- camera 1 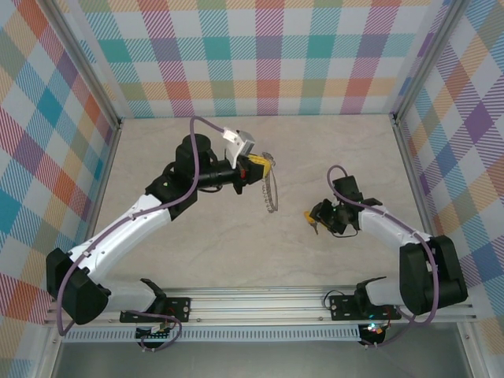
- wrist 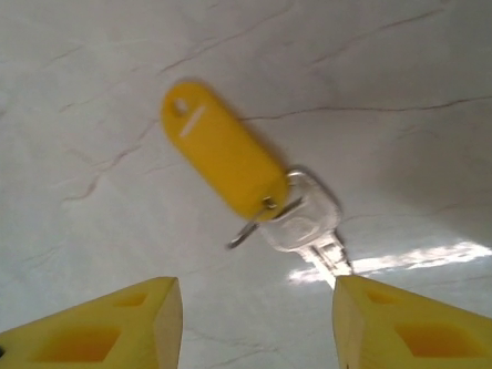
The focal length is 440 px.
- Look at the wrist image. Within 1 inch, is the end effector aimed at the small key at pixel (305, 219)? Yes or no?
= yes
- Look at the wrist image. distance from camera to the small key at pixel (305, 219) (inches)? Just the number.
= 5
